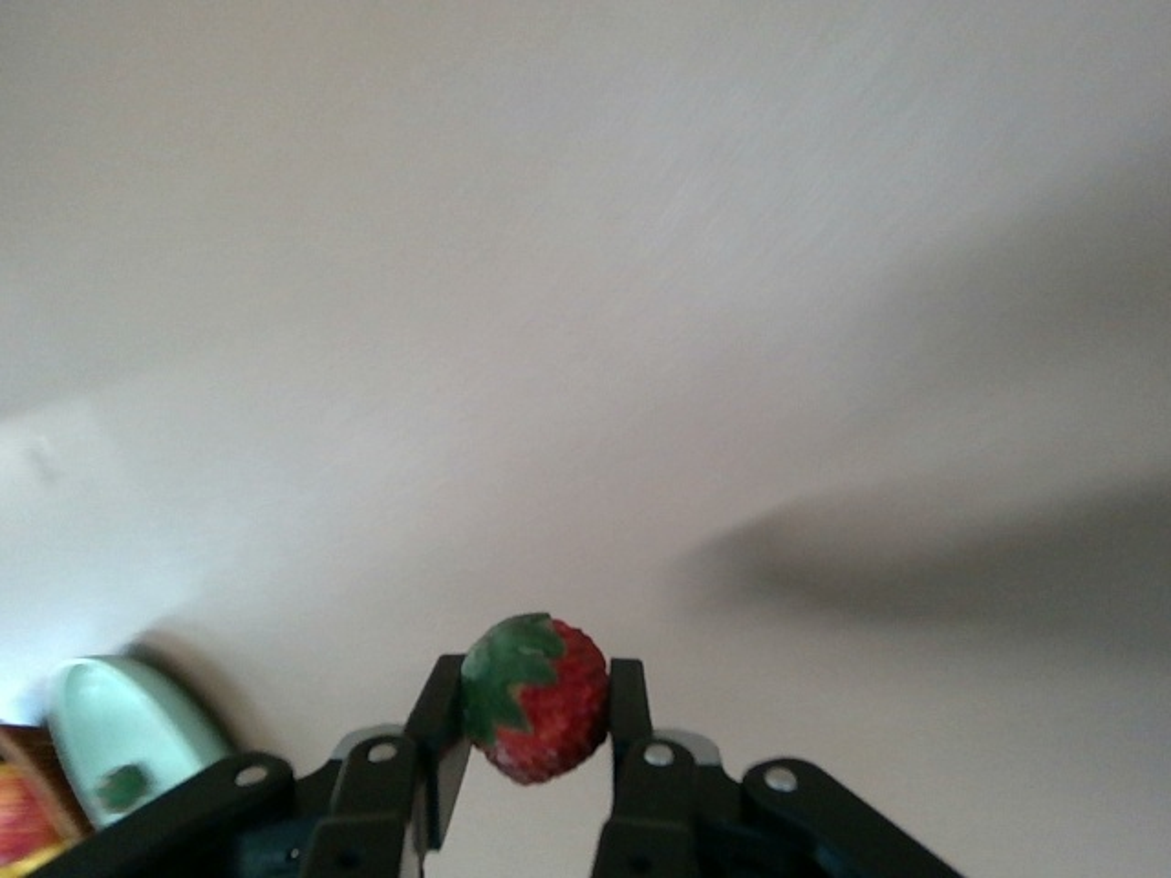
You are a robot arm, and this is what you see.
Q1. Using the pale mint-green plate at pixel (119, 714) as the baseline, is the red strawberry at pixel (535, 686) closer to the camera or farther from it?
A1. Closer.

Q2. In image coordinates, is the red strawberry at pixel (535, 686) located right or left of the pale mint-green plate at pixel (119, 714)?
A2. Right.

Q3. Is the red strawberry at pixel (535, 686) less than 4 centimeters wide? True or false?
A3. True.

